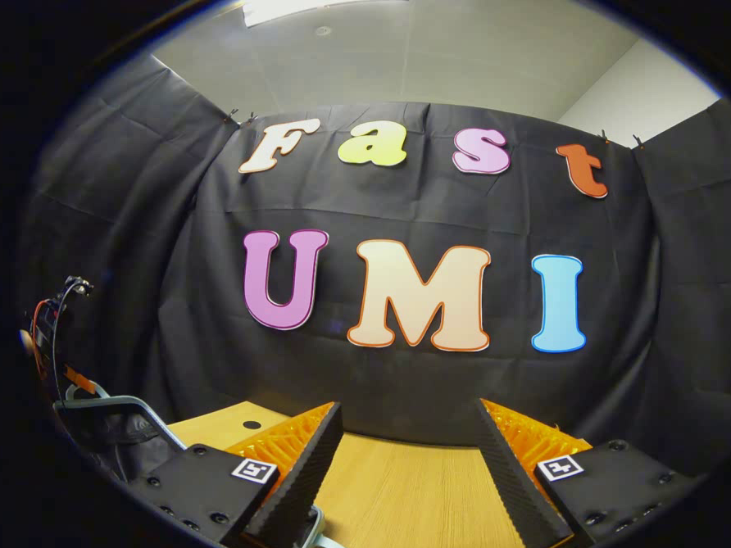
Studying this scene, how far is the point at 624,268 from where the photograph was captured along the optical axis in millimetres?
530

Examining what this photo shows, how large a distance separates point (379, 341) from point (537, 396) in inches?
18.78

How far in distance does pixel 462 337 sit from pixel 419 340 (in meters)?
0.110

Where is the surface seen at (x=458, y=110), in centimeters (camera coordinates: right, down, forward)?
(32.5, -74.6, 80.3)

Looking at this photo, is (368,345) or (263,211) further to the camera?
(263,211)

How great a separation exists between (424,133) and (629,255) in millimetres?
863

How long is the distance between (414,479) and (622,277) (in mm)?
898

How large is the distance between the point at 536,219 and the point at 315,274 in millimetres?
668

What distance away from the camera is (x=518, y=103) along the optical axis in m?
1.525

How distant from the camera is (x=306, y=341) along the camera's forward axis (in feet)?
2.271

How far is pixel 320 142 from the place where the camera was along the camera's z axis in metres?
0.859

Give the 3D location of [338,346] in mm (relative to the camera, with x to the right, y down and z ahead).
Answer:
(-75, 217, 673)

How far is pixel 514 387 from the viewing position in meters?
0.555

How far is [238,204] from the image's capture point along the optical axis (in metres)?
0.849

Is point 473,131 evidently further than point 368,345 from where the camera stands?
Yes

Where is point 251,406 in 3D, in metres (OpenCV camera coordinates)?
(-0.409, 0.488, 0.724)

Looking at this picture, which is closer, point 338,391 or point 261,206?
point 338,391

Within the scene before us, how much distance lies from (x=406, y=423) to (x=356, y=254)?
551 mm

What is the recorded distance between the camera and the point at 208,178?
3.022 ft

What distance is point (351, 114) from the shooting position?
2.910ft

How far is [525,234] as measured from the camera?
0.652 metres
